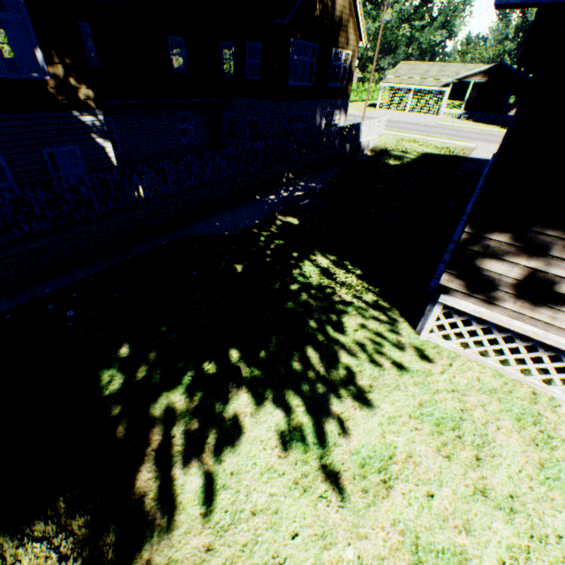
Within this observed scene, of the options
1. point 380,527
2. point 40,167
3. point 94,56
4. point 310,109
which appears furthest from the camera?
point 310,109

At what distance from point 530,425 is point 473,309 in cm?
177

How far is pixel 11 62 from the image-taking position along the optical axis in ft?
59.4

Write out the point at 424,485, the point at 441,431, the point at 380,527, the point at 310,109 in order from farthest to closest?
the point at 310,109
the point at 441,431
the point at 424,485
the point at 380,527

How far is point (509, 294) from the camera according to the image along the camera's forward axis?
412 centimetres

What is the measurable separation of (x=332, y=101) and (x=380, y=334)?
21.3 meters

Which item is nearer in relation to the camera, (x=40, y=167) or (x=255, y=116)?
(x=40, y=167)

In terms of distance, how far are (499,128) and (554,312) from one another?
4289cm

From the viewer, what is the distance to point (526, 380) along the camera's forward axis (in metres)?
4.61

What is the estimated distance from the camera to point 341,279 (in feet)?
21.9

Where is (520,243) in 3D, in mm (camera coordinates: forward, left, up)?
(3766, -3171, 524)

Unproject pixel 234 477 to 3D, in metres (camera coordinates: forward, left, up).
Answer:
(3.33, 0.57, -2.29)

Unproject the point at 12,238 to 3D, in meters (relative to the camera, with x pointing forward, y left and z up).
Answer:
(6.86, 6.55, 1.06)

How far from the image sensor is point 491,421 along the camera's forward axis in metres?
4.07

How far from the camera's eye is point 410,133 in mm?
25828

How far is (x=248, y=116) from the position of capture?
17.4m

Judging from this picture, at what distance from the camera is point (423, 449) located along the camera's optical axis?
370cm

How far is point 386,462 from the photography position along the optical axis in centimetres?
356

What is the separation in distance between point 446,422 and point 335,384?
1.60 meters

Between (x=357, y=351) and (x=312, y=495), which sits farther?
(x=357, y=351)

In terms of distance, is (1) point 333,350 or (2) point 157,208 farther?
(2) point 157,208

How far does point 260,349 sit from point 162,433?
6.16 feet

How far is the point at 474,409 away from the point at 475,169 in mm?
16888
